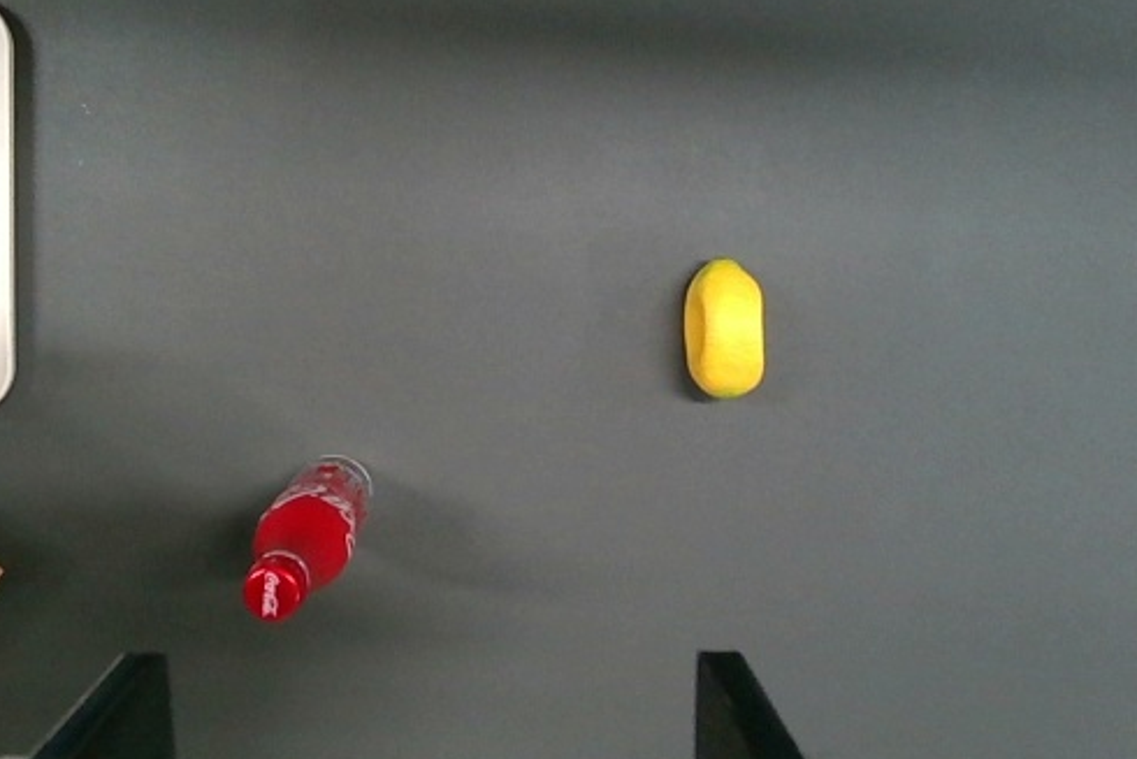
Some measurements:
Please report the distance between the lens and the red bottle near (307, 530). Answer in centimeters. The camera is 46.0 cm from the red bottle near (307, 530).
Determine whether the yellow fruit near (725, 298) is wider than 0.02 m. Yep
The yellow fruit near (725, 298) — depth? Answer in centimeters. Somewhere near 54.7 cm.
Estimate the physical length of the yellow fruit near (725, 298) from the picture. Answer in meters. Roughly 0.086 m.
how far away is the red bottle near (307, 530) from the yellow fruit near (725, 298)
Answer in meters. About 0.283 m apart.
